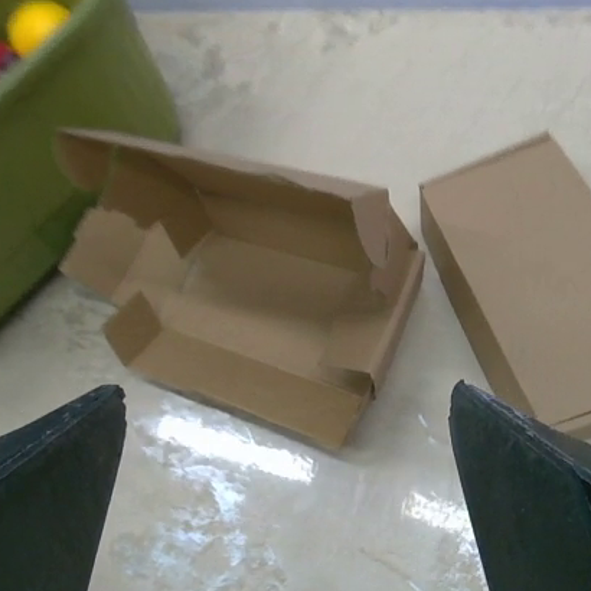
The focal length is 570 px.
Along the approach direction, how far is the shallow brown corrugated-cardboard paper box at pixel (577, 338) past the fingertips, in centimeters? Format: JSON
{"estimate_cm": 11.2}
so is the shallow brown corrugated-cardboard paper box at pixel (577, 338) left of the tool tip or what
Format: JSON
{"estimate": false}
